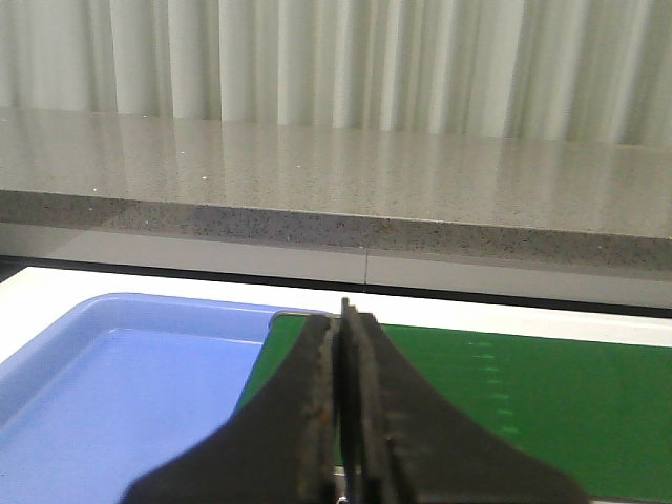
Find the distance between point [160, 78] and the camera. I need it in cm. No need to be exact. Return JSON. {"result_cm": 112}
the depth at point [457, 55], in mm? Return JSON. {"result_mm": 1025}
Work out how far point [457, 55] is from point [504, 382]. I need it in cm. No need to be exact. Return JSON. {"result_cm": 82}
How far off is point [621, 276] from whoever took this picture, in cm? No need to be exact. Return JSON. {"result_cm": 58}
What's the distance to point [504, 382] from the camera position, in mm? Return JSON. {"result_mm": 347}
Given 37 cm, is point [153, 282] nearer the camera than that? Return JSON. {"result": false}
